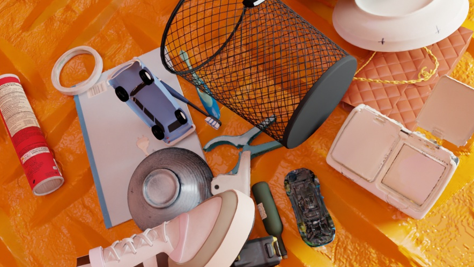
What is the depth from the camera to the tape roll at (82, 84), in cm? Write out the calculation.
Edge pixels: (51, 70), (102, 70)
Real size parallel to the image plane ≈ 8.7 cm
Size in the image = 102 − 51 = 51 px
Focal length ≈ 490 px
Depth = focal length × real size ÷ size in the image = 490 × 8.7 ÷ 51 = 83.6 cm
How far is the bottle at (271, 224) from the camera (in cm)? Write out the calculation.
Edge pixels: (257, 182), (285, 258)
Real size parallel to the image plane ≈ 11.1 cm
Size in the image = √((285 − 257)² + (258 − 182)²) = 81 px
Depth = focal length × real size ÷ size in the image = 490 × 11.1 ÷ 81 = 67.1 cm
